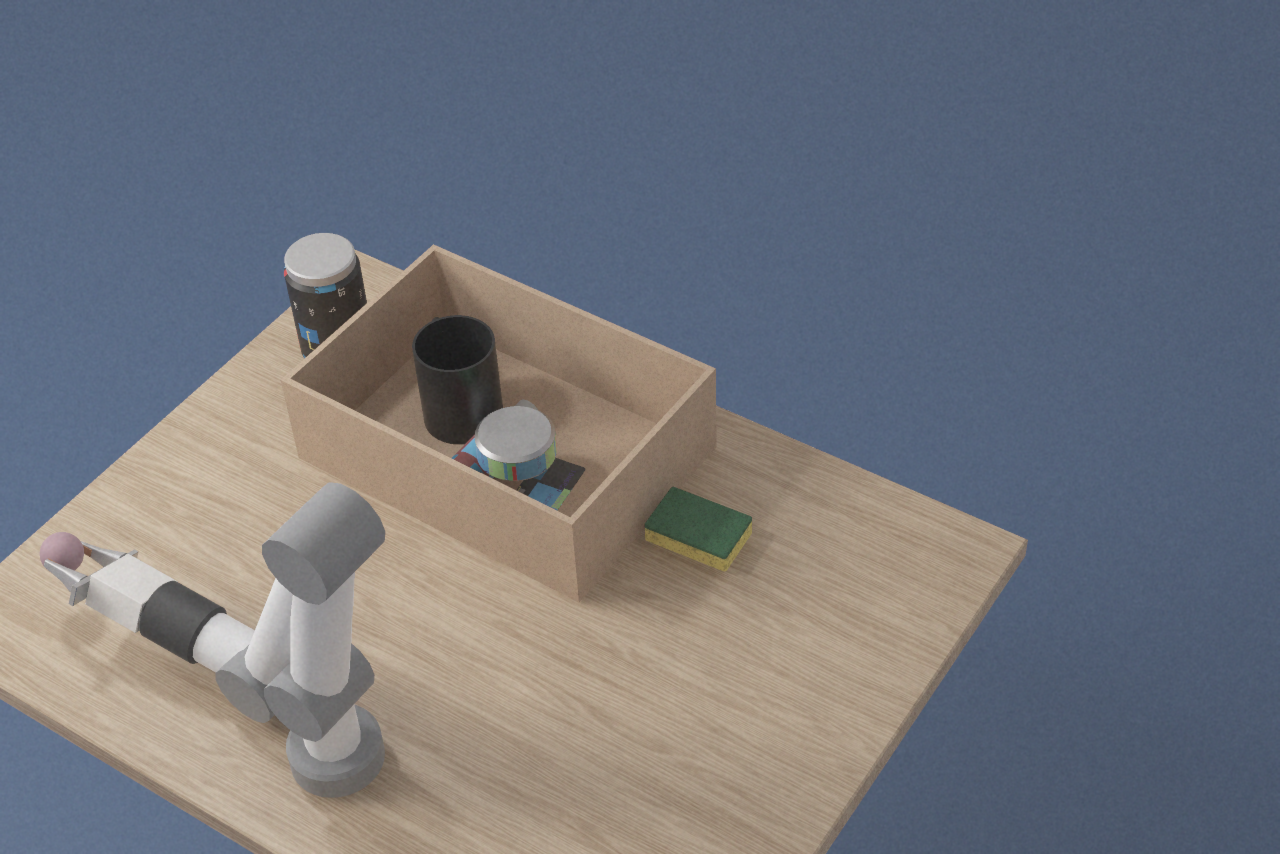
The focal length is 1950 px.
- Compute the depth of the mug near (459, 389) in camera coordinates. A rough figure will do. Write numbers in words.
- Two hundred nine centimetres
- How far off is the can near (515, 443) from the sponge near (698, 528)? A rough figure will do. Write numbers in words.
- Twenty-one centimetres
- Identify the one closer to the camera: the can near (515, 443) or the spot at pixel (1016, 759).
- The can near (515, 443)
- Which sits closer to the camera, the sponge near (698, 528) or the spot at pixel (229, 48), in this frame?
- The sponge near (698, 528)
- Which has the larger distance to the camera, the spot at pixel (769, 339) or the spot at pixel (546, 559)?
- The spot at pixel (769, 339)
